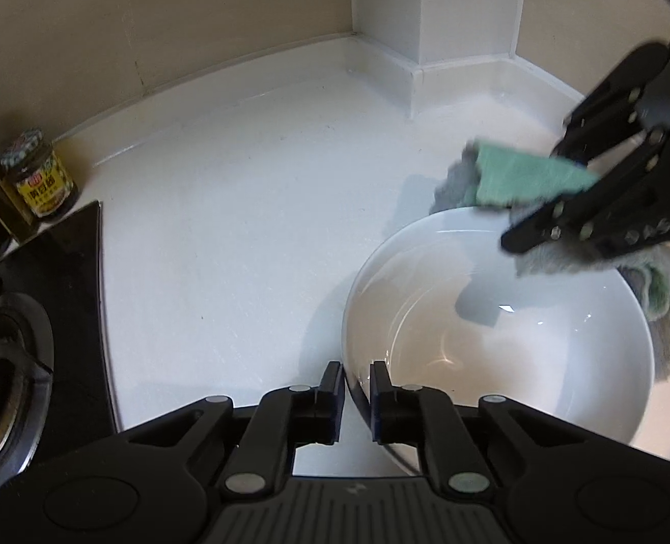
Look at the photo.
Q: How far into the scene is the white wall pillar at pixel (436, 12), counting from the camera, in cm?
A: That's 31.3 cm.
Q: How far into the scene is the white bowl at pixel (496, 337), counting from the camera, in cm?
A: That's 21.2 cm.
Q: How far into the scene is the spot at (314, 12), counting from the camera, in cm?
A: That's 39.7 cm.
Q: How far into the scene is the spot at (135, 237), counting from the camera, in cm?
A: That's 31.8 cm.
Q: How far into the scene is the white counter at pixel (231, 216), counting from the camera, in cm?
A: That's 32.0 cm.
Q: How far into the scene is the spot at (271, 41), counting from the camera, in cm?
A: That's 40.8 cm.
